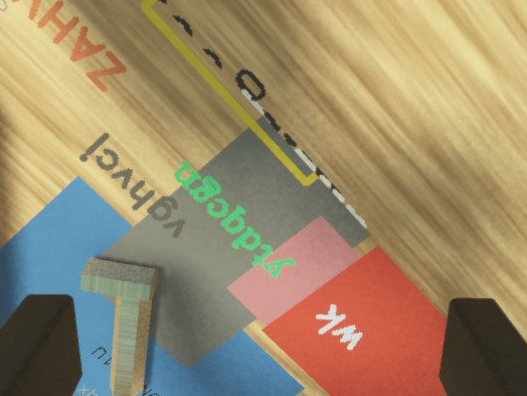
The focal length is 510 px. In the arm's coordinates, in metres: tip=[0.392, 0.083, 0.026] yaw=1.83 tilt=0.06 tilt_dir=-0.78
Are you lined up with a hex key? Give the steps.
Hex key: at (128, 317)
Where the gripper would land: (272, 229)
Error right in the picture ≈ -0.038 m
Error up in the picture ≈ -0.024 m
Picture right, in the arm's axes = (cos(yaw), sin(yaw)) = (cos(1.83), sin(1.83)) = (-0.256, 0.967)
Picture up, in the arm's axes = (-sin(yaw), cos(yaw)) = (-0.967, -0.256)
Move = error right · picture right + error up · picture up = -0.038 · (-0.256, 0.967) + (-0.024) · (-0.967, -0.256) = (0.033, -0.031) m
New position = tip + move = (0.392, 0.083) + (0.033, -0.031) = (0.425, 0.052) m
Distance to move = √(0.033² + (-0.031)²) = 0.045 m
Lined up (within 0.02 m)? 0.045 ≥ 0.02, so no
